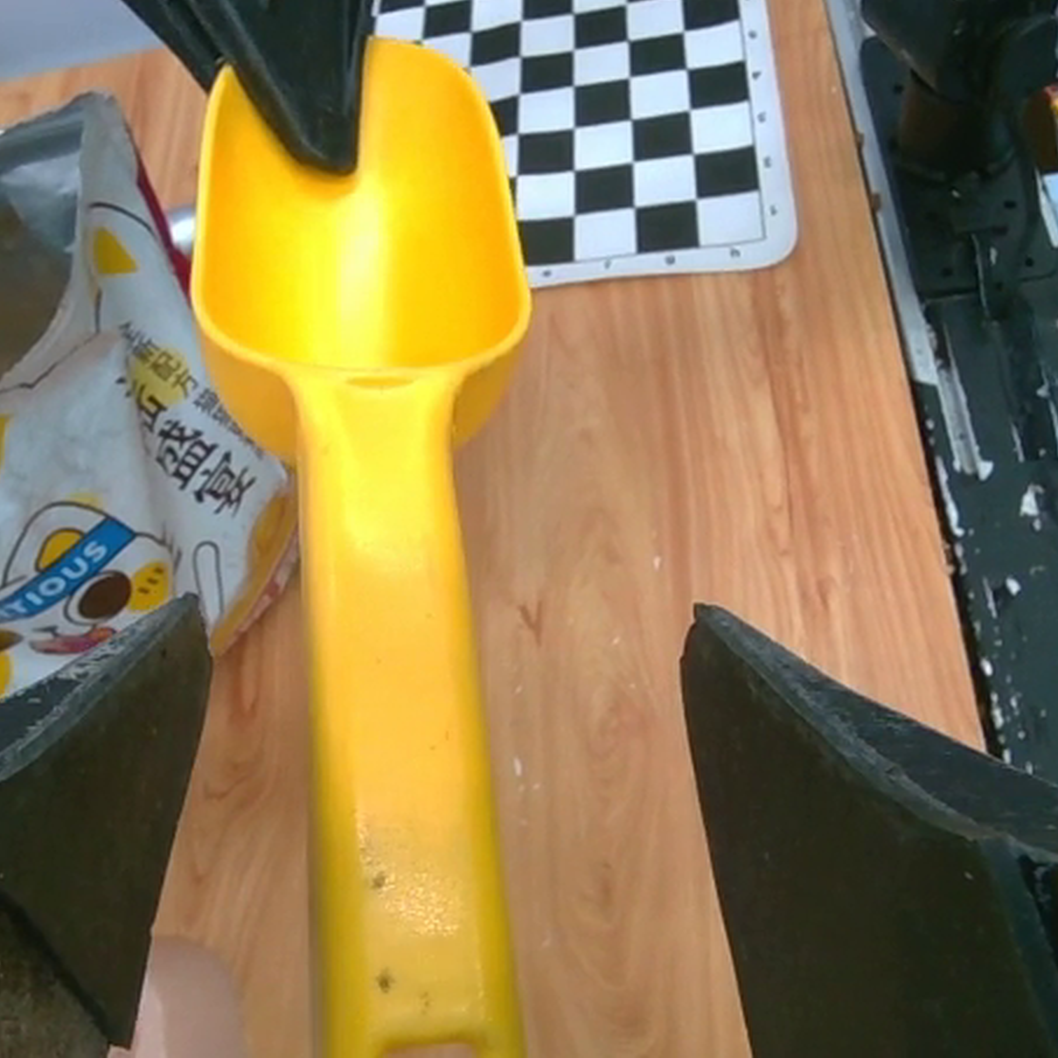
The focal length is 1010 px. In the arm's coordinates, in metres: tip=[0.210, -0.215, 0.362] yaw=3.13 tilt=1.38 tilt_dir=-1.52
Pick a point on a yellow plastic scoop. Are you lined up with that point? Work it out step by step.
Yellow plastic scoop: pixel (363, 293)
Spot straight below the gripper: (443, 625)
Offset right in the image ≈ -0.025 m
Offset up in the image ≈ 0.083 m
Image right, in the arm's axes = (cos(yaw), sin(yaw)) = (cos(3.13), sin(3.13)) = (-1.000, 0.012)
Image up, in the arm's axes = (-sin(yaw), cos(yaw)) = (-0.012, -1.000)
Move = offset right · image right + offset up · image up = -0.025 · (-1.000, 0.012) + 0.083 · (-0.012, -1.000) = (0.024, -0.083) m
Target = tip + move = (0.210, -0.215) + (0.024, -0.083) = (0.234, -0.298) m
Distance to move = √(0.024² + (-0.083)²) = 0.086 m
Lined up (within 0.02 m)? 0.086 ≥ 0.02, so no
